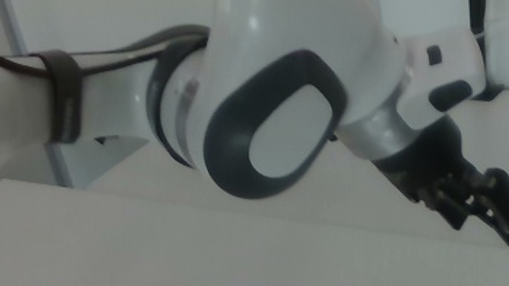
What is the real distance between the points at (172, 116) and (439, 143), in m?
0.21
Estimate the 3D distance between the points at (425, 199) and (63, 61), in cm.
33.4
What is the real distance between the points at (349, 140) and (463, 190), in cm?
11.7
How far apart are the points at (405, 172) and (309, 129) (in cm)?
12.9
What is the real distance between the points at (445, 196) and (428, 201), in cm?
4.8
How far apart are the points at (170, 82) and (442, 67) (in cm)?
20.1
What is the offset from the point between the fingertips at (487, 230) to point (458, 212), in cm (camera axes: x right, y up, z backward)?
-2.6, 1.8, -1.7
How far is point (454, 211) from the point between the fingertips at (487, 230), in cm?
3.8
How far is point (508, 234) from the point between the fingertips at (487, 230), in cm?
4.5
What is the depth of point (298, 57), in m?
0.60
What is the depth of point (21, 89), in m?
0.60
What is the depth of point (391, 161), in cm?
71.0
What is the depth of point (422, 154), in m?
0.71
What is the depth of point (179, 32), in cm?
69.1
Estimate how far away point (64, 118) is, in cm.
64.0
